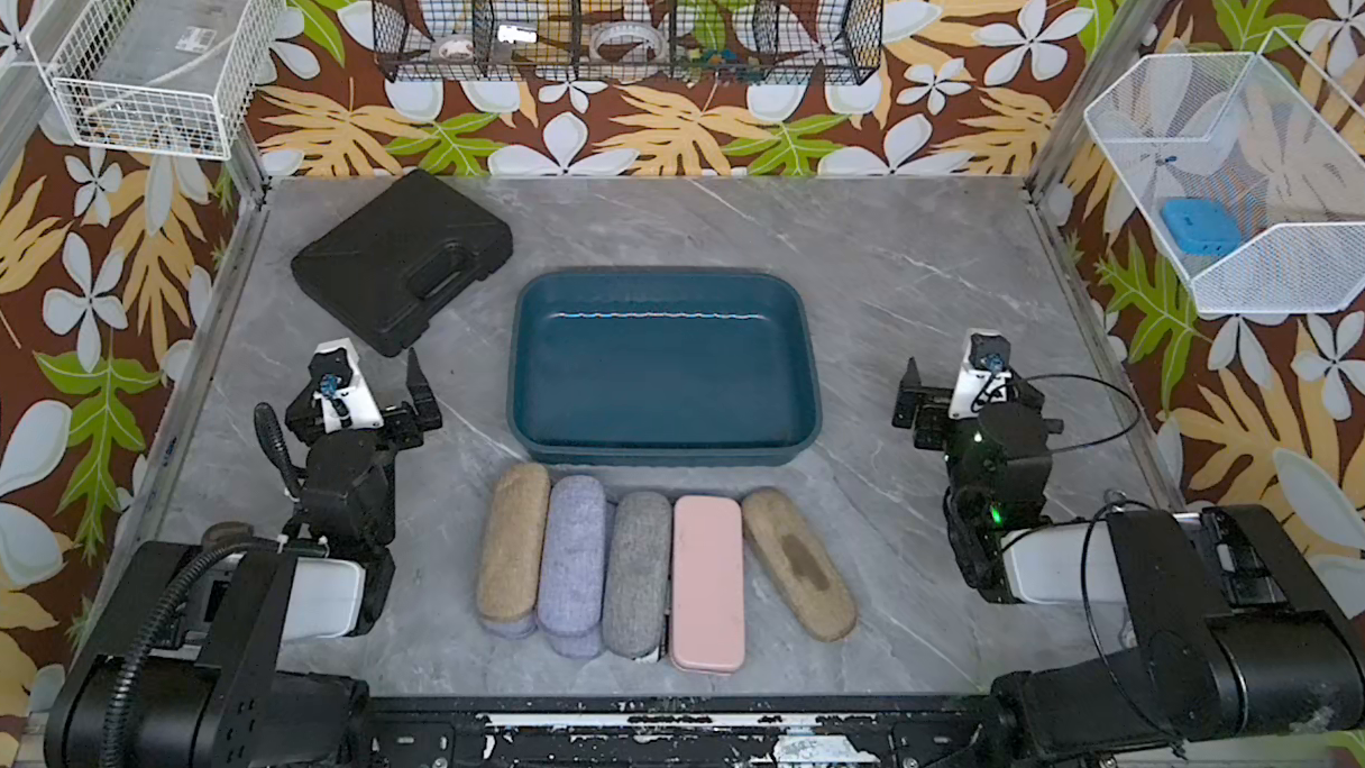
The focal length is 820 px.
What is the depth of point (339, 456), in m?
0.685
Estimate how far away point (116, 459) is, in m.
0.917
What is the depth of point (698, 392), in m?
0.993
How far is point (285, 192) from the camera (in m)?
1.239
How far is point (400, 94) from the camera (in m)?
1.154
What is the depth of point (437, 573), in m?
0.876
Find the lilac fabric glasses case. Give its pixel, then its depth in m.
(570, 582), 0.798 m
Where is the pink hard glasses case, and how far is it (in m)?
(708, 529), 0.835 m
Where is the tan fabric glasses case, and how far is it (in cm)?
(516, 520), 83.8 cm
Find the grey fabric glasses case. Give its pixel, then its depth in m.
(638, 570), 0.806 m
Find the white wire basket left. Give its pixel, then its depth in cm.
(155, 42), 86.6 cm
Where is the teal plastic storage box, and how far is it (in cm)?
(692, 362), 103.3 cm
